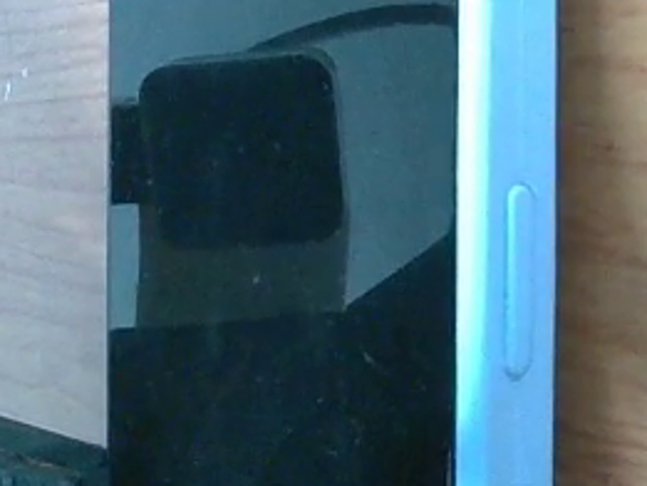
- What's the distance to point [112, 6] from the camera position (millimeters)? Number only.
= 144
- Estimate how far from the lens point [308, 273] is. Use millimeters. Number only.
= 108
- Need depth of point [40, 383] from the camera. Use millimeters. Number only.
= 207
